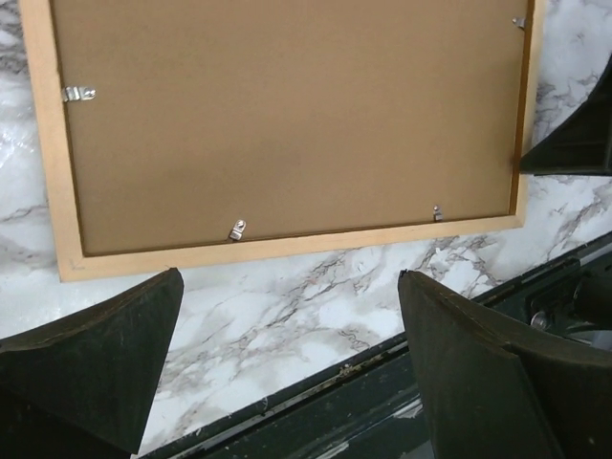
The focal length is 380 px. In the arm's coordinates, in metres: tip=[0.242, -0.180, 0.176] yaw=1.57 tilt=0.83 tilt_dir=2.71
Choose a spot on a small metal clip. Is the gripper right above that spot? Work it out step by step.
Small metal clip: at (236, 231)
Where the gripper would land: (215, 231)
Error right in the picture ≈ 0.016 m
Error up in the picture ≈ 0.000 m
Picture right, in the arm's axes = (cos(yaw), sin(yaw)) = (cos(1.57), sin(1.57)) = (0.001, 1.000)
Picture up, in the arm's axes = (-sin(yaw), cos(yaw)) = (-1.000, 0.001)
Move = error right * picture right + error up * picture up = 0.016 * (0.001, 1.000) + 0.000 * (-1.000, 0.001) = (0.000, 0.016) m
New position = tip + move = (0.242, -0.180) + (0.000, 0.016) = (0.242, -0.164) m
Length of the move = sqrt(0.000^2 + 0.016^2) = 0.016 m
Lined up (within 0.02 m)? 0.016 < 0.02, so yes
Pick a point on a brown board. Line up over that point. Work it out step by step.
Brown board: at (300, 119)
Where the gripper would land: (215, 231)
Error right in the picture ≈ 0.071 m
Error up in the picture ≈ 0.089 m
Picture right, in the arm's axes = (cos(yaw), sin(yaw)) = (cos(1.57), sin(1.57)) = (0.001, 1.000)
Picture up, in the arm's axes = (-sin(yaw), cos(yaw)) = (-1.000, 0.001)
Move = error right * picture right + error up * picture up = 0.071 * (0.001, 1.000) + 0.089 * (-1.000, 0.001) = (-0.089, 0.071) m
New position = tip + move = (0.242, -0.180) + (-0.089, 0.071) = (0.153, -0.109) m
Length of the move = sqrt((-0.089)^2 + 0.071^2) = 0.114 m
Lined up before the move (within 0.02 m)? 0.114 >= 0.02, so no
